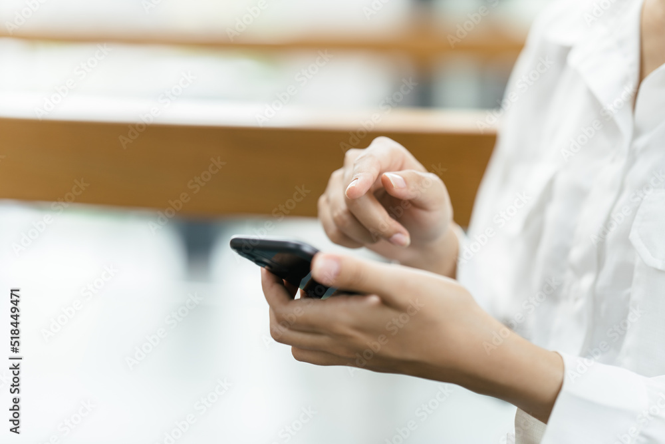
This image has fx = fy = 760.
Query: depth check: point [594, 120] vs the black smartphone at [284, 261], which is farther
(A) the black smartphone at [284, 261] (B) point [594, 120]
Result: (B)
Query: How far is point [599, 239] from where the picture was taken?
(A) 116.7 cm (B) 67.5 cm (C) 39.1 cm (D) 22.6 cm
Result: (B)
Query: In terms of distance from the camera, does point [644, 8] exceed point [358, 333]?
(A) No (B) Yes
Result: (B)
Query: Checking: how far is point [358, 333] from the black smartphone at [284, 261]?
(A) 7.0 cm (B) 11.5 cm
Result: (A)
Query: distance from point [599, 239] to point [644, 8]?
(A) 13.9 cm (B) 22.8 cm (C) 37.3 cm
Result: (B)
